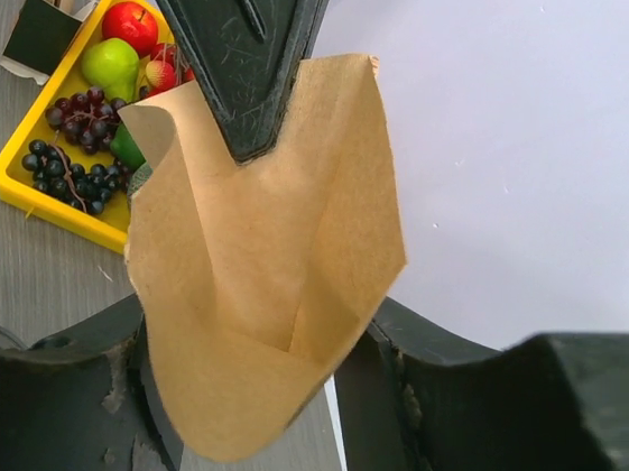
[request] Say the depth of the pale green fruit at x=109, y=62.
(A) 30.0 centimetres
(B) 55.5 centimetres
[reply] B
[request] Would you mind estimating how wide the pale green fruit at x=109, y=62 is?
(A) 13.2 centimetres
(B) 6.8 centimetres
[reply] B
[request] Tell me the distance between the paper at x=264, y=262 and the pale green fruit at x=109, y=62.
(A) 51.3 centimetres
(B) 81.7 centimetres
[reply] A
